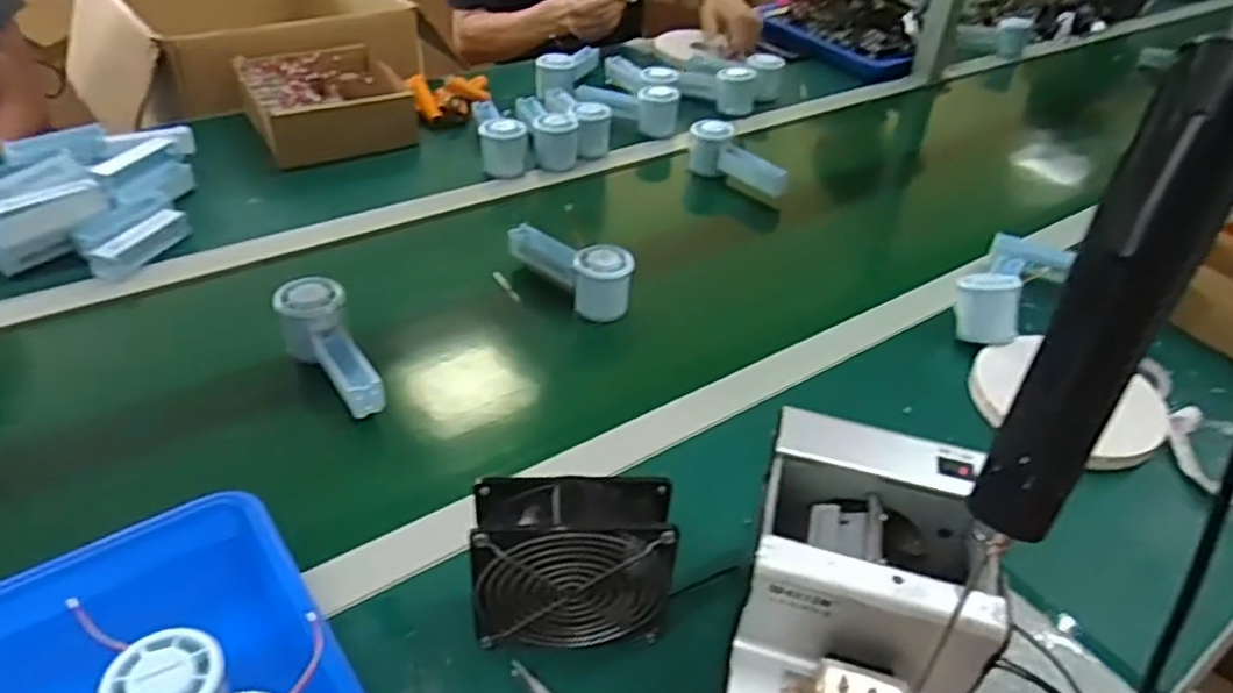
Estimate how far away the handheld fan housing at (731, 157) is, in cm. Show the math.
Edges: (689, 139), (788, 176)
Physical span ≈ 13.9 cm
Apparent span = √((788 − 689)² + (176 − 139)²) = 106 px
Focal length ≈ 790 px
Distance = focal length × physical span / apparent span = 790 × 13.9 / 106 = 103.6 cm
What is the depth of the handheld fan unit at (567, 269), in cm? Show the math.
Edges: (508, 248), (632, 278)
Physical span ≈ 13.3 cm
Apparent span = √((632 − 508)² + (278 − 248)²) = 128 px
Distance = focal length × physical span / apparent span = 790 × 13.3 / 128 = 82.1 cm
